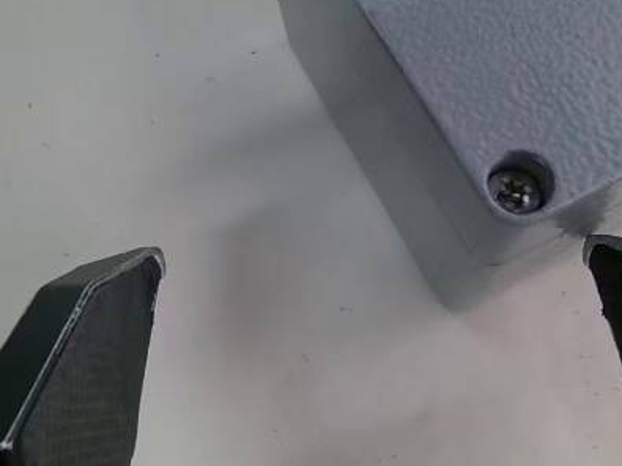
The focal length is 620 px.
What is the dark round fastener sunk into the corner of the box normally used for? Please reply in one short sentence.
It is normally used to hold parts together, such as a cover onto a box.
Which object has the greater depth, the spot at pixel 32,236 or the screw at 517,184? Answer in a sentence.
The spot at pixel 32,236 is further.
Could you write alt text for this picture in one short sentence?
A grey box with a textured top sits on a speckled pale surface between two black gripper fingers.
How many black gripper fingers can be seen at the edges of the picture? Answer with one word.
Two
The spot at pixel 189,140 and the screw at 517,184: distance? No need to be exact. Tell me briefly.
roughly 9 cm
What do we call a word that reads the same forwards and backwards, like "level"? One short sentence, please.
A word that reads the same in both directions is called a palindrome.
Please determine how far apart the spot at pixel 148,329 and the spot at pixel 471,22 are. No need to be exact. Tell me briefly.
Estimated: 7 cm.
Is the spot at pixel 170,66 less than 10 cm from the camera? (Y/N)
N
